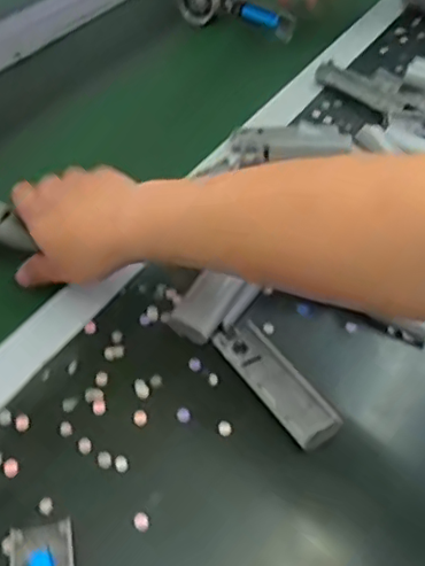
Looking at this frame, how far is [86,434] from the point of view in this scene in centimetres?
42.1

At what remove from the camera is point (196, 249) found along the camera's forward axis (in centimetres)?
40.5

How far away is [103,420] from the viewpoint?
1.412ft

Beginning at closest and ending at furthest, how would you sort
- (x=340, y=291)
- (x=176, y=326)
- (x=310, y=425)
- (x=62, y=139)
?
(x=340, y=291)
(x=310, y=425)
(x=176, y=326)
(x=62, y=139)

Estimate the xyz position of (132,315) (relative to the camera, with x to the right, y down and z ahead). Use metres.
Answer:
(-0.062, 0.025, 0.499)

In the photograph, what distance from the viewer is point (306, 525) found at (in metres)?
0.38

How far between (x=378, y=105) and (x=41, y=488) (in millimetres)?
556

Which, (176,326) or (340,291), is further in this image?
(176,326)

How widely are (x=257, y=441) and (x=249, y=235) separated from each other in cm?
13.7

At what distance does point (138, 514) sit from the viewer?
38.3cm

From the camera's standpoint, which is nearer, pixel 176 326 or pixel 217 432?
pixel 217 432

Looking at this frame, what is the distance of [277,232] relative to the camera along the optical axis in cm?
37.2

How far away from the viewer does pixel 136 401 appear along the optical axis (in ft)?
1.45

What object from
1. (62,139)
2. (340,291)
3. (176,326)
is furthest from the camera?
(62,139)

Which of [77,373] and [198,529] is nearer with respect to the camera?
[198,529]

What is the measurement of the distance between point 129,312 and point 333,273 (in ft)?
0.62

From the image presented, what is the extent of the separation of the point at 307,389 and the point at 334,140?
0.28 metres

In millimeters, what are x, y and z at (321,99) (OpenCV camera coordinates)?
(124, -210, 752)

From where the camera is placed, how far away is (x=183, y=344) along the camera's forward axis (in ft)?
1.55

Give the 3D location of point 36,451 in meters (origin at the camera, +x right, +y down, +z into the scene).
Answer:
(-0.113, 0.109, 0.411)

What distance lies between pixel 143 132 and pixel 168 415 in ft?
2.94

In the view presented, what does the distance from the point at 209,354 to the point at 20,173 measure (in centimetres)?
94.8

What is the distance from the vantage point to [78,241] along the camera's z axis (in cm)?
43.8
